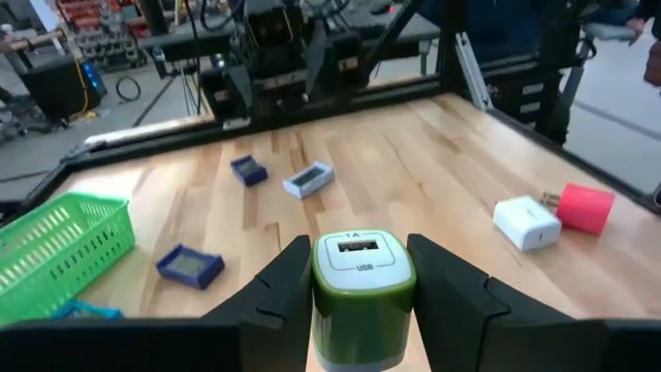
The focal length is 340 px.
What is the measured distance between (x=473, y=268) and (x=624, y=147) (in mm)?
2398

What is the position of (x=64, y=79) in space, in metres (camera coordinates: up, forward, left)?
(1.128, 3.394, 2.760)

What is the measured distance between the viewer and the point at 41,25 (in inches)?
161.81

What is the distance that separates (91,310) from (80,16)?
569.9 centimetres

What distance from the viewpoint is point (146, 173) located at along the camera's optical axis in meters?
0.553

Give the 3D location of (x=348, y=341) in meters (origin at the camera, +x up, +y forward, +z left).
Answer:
(-0.037, 0.082, -0.004)

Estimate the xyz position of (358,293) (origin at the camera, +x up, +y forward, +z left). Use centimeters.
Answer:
(-2.4, 7.7, -0.6)

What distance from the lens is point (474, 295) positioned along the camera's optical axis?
0.066 m

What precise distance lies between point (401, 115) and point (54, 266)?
524 millimetres

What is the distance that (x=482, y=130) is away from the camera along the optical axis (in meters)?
0.511

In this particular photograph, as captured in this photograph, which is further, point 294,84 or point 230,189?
point 230,189

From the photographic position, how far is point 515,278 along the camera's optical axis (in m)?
0.283

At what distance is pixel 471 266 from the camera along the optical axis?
8.2 centimetres

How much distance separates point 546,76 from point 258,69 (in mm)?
604

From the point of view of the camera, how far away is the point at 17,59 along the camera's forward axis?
357.2cm

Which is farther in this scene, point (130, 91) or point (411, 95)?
point (130, 91)

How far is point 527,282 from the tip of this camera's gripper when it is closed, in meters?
0.234

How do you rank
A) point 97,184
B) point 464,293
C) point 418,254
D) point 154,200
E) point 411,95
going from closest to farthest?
point 464,293
point 418,254
point 154,200
point 97,184
point 411,95

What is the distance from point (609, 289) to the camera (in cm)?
26.1

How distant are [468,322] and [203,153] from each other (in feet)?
1.908

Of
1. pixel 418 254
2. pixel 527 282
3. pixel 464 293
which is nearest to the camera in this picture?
pixel 464 293

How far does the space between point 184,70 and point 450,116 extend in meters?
0.806

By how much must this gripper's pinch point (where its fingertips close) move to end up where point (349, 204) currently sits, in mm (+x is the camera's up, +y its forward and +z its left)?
(1, 294, -9)

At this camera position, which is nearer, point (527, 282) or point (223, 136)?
point (527, 282)

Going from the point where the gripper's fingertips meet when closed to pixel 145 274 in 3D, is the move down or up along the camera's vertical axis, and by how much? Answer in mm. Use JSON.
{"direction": "down", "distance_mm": 72}

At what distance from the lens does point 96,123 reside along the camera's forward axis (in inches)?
138.97

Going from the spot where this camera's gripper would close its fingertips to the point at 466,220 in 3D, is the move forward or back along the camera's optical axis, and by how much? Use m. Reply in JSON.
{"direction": "forward", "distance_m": 0.241}
